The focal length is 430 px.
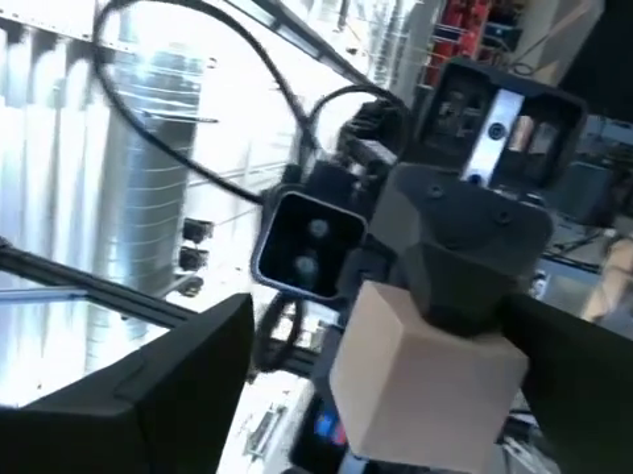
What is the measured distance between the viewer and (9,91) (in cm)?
238.6

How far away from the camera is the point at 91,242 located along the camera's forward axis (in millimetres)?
3030

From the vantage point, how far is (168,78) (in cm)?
313.1

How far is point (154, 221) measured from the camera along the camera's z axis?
11.072ft

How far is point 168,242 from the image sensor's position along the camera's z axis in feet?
11.675

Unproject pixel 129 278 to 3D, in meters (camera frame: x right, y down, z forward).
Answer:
(-1.405, 0.314, 3.301)

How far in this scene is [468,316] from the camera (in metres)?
0.087

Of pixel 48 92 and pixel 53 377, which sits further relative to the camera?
pixel 53 377

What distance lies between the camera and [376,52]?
4964mm

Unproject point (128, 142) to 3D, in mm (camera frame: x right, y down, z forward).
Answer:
(-1265, -639, 2939)

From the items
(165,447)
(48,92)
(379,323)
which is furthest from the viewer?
(48,92)

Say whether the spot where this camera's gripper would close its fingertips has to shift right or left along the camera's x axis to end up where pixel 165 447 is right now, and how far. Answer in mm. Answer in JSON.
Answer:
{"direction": "left", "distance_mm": 39}

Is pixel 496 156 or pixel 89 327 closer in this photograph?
pixel 496 156

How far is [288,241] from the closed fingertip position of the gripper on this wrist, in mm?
100

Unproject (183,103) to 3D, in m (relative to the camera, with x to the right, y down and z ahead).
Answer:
(-1.003, -1.021, 3.286)

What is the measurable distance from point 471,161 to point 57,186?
3.093 m

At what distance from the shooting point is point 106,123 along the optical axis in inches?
114.61

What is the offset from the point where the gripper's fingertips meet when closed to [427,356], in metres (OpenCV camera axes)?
(0.005, 0.007, -0.023)

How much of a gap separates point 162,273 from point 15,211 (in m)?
1.216

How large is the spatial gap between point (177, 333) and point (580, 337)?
0.073m

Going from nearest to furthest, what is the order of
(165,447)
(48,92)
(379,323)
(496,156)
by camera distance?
(165,447) < (379,323) < (496,156) < (48,92)

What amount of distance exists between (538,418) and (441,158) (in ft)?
0.383

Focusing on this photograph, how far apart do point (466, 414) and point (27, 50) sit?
299.7 cm

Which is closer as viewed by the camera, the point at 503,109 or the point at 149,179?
the point at 503,109

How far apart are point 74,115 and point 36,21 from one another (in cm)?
54.7

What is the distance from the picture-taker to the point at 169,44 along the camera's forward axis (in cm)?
303.5

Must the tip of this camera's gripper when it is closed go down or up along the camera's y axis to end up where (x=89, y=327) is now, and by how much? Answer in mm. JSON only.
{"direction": "down", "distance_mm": 644}
